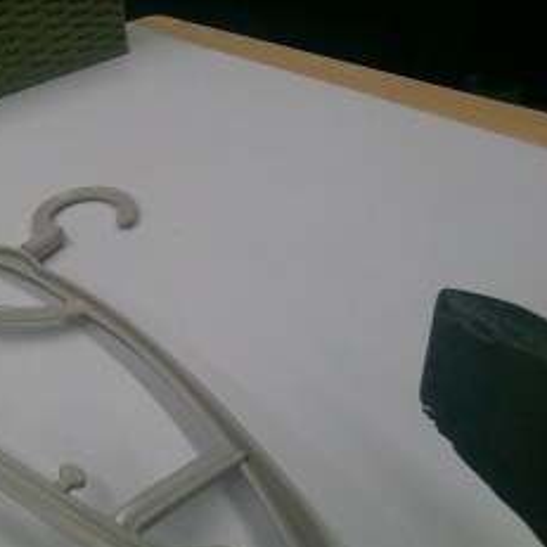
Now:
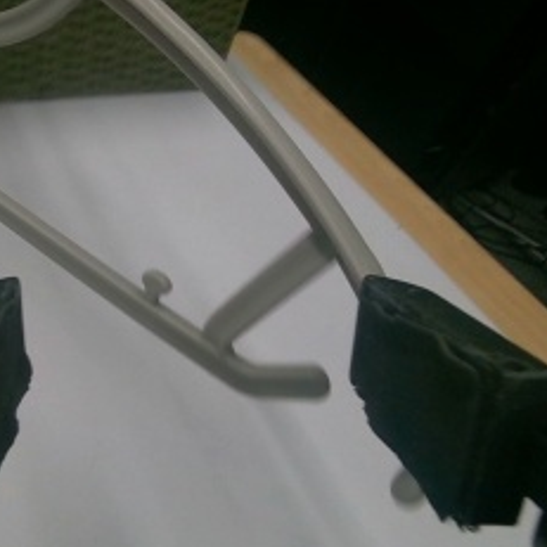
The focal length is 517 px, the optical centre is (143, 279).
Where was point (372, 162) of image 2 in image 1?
[295, 59]
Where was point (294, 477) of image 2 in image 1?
[283, 280]
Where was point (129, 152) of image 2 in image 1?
[58, 115]
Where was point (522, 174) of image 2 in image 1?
[483, 74]
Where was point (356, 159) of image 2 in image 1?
[278, 62]
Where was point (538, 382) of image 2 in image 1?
on the gripper
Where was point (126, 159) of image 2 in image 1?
[57, 120]
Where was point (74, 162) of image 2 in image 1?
[10, 136]
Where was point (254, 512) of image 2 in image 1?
[250, 316]
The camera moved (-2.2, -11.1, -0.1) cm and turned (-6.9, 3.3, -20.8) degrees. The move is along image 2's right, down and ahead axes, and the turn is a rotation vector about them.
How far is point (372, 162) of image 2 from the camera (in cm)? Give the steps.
Match in image 1: (295, 59)
Lens distortion: small
Corrected for the turn = (295, 59) rotated by (6.9, -3.3, 20.8) degrees = (352, 55)
Disparity in y = 55 - 162 = -107 px
Pixels from centre = 55 - 279 = -224 px
Depth = (focal length * move down - pixels from centre * move ahead) / disparity = (517 * (-11.1) - (-224) * (-0.1)) / (-107) = (-5738.7 - 22.4) / (-107) = -5761.1 / (-107) = 53.8 cm
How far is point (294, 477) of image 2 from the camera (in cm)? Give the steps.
Match in image 1: (283, 280)
Lens distortion: small
Corrected for the turn = (283, 280) rotated by (6.9, -3.3, 20.8) degrees = (254, 263)
Disparity in y = 263 - 477 = -214 px
Pixels from centre = 263 - 279 = -16 px
Depth = (focal length * move down - pixels from centre * move ahead) / disparity = (517 * (-11.1) - (-16) * (-0.1)) / (-214) = (-5738.7 - 1.6) / (-214) = -5740.3 / (-214) = 26.8 cm
